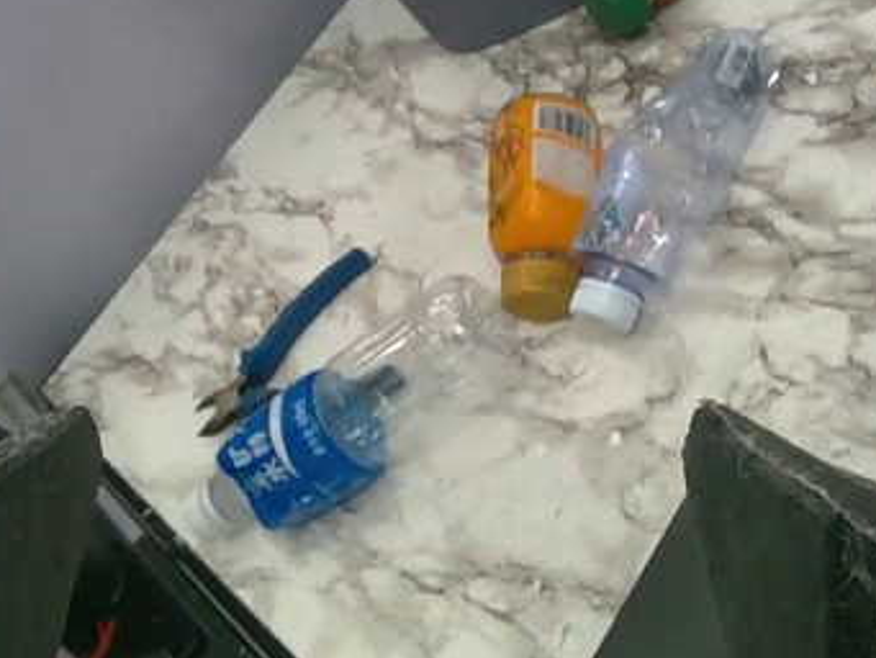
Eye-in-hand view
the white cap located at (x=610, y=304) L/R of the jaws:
Right.
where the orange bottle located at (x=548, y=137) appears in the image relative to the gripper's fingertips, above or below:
Above.
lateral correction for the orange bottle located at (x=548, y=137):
Right: 71mm.
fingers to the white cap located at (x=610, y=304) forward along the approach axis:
230mm.
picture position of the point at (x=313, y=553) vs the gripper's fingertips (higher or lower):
Lower.
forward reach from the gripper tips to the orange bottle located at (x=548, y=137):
326mm.
